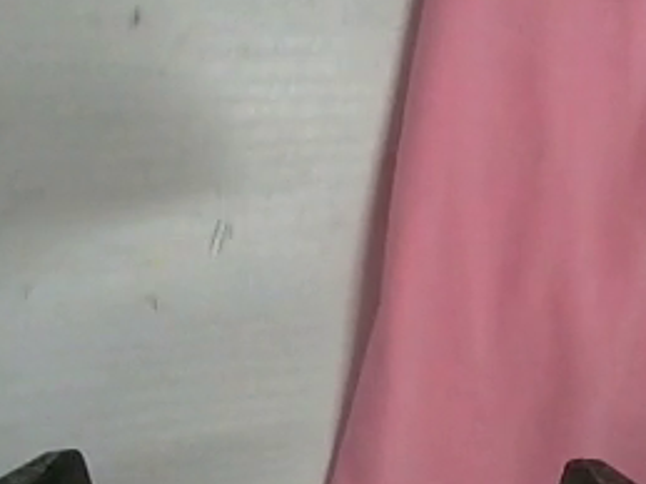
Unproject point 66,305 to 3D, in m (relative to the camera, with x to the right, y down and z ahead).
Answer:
(-0.050, 0.013, 0.192)

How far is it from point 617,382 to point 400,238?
9.0 centimetres

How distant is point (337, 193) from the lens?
0.208m

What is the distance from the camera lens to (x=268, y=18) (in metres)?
0.187

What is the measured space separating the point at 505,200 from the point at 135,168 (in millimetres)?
86

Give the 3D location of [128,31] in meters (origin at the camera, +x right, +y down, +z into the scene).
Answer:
(-0.034, -0.036, 0.177)

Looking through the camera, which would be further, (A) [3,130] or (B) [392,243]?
(B) [392,243]

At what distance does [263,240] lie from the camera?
20.4 cm

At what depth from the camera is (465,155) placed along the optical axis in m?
0.216

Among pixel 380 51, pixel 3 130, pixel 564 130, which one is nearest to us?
pixel 3 130

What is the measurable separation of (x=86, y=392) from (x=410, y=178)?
8.2 cm

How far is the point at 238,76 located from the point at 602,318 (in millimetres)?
121

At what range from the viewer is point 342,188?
0.207m

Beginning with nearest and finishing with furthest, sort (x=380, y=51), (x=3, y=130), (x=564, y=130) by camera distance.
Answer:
(x=3, y=130) < (x=380, y=51) < (x=564, y=130)

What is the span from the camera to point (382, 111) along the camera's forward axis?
205 millimetres

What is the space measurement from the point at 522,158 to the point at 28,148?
0.107 meters

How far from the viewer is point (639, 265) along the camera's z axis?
25.3 centimetres

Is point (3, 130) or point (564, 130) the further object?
point (564, 130)

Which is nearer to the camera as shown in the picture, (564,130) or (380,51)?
(380,51)

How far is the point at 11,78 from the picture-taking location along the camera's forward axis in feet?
0.565

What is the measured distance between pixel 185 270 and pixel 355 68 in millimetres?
52

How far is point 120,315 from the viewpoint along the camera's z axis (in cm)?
19.7

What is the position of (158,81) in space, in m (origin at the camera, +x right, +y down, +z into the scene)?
(-0.030, -0.029, 0.183)
